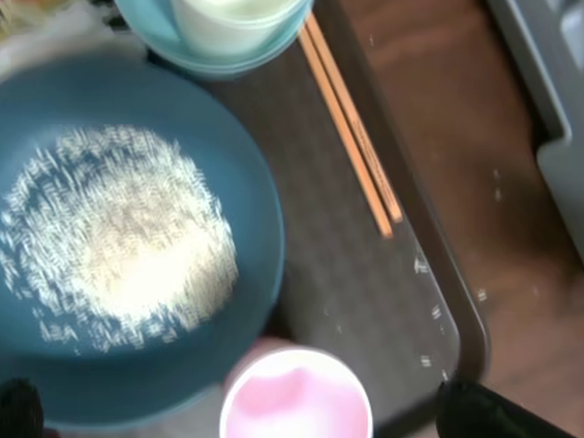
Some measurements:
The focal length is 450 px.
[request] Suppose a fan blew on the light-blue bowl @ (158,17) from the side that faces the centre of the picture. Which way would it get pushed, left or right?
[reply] left
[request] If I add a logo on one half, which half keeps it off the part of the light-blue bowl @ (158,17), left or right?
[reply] right
